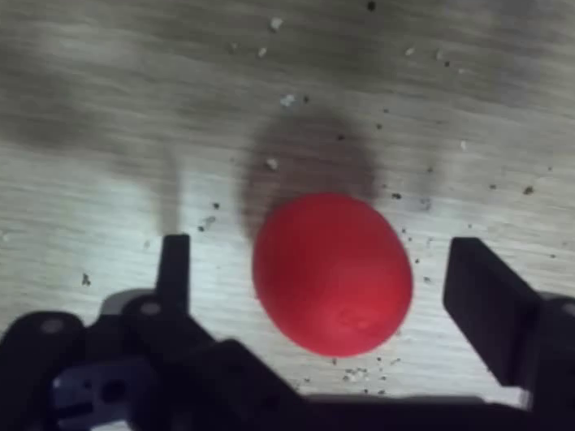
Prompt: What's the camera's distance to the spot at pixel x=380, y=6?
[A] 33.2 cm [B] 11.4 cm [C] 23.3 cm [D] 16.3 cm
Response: [D]

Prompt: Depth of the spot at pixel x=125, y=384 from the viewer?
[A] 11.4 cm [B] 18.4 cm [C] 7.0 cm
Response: [A]

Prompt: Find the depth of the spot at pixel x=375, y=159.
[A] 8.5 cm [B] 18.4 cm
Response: [B]

